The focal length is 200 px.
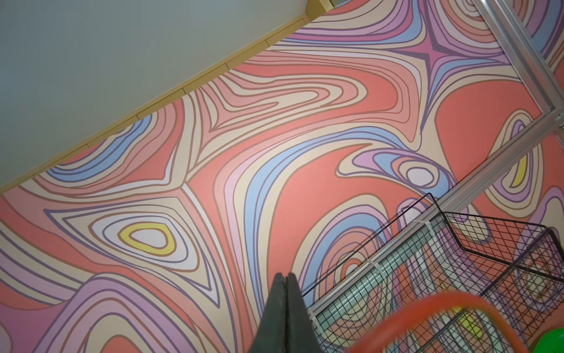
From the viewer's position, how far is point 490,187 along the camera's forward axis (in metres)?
0.47

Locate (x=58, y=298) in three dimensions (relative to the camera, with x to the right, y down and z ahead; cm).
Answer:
(-39.7, 20.7, 34.7)

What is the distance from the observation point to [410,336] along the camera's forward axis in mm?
416

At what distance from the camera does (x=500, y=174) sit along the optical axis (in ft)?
1.39

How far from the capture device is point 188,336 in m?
0.37

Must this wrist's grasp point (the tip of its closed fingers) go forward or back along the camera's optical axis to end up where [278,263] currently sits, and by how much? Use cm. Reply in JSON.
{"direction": "forward", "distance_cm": 31.2}

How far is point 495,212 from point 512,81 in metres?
0.31

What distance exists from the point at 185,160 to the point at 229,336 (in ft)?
1.09

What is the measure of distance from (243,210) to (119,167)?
256mm

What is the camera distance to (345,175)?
1.452ft

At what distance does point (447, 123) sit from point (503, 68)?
0.685 ft

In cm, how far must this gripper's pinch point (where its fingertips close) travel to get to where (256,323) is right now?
37.1

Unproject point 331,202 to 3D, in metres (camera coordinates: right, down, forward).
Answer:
(0.106, 0.060, 0.433)

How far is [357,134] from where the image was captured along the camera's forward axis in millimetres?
455

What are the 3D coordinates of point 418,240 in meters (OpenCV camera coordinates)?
(0.265, 0.124, 0.388)

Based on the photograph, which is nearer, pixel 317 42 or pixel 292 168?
pixel 292 168

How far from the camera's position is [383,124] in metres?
0.46

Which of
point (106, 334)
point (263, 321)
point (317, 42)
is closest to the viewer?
point (263, 321)

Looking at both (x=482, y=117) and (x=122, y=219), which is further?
(x=482, y=117)

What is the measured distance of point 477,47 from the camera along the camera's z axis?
19.40 inches

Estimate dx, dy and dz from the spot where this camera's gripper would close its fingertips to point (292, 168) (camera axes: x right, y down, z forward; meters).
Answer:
(0.019, -0.059, 0.338)

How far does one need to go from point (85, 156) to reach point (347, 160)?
537mm

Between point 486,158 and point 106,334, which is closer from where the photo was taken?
point 106,334

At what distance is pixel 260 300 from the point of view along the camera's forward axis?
39.3 cm

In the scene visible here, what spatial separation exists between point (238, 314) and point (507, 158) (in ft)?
2.13

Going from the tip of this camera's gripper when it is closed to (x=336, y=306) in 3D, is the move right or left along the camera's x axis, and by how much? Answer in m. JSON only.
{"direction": "right", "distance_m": 0.097}

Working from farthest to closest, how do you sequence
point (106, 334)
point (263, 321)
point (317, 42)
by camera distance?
point (317, 42) > point (106, 334) > point (263, 321)
